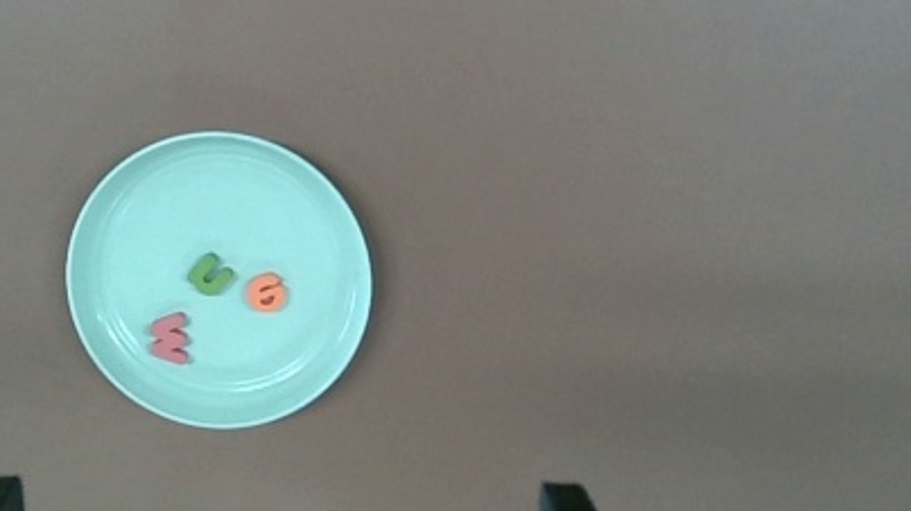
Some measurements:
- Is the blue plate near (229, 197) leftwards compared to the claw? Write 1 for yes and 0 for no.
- 1
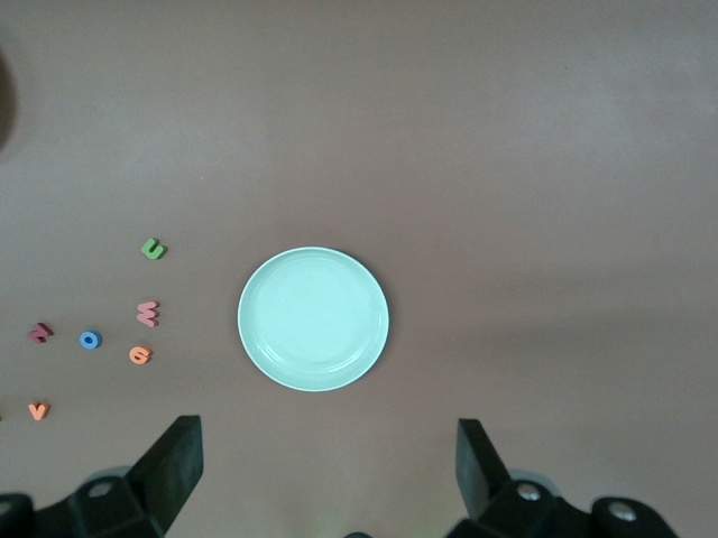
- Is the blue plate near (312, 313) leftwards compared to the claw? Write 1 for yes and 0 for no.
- 1
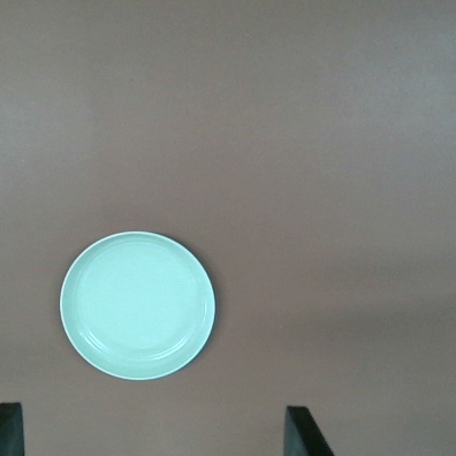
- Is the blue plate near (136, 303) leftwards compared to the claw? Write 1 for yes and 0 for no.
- 1
